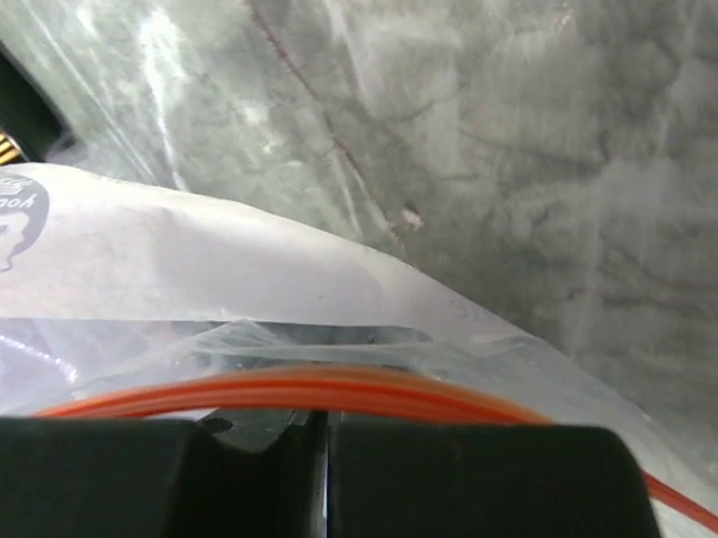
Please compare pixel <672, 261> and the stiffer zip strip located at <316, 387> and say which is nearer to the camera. Pixel <672, 261> is nearer the lens.
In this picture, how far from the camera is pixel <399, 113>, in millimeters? It's about 84 mm away.
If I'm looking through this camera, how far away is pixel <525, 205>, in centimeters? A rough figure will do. About 8 cm from the camera.
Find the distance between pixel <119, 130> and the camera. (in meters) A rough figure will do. Roughly 0.20 m.
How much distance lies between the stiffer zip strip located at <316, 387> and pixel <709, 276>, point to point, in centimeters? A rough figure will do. Just about 6 cm.
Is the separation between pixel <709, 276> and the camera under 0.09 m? Yes.
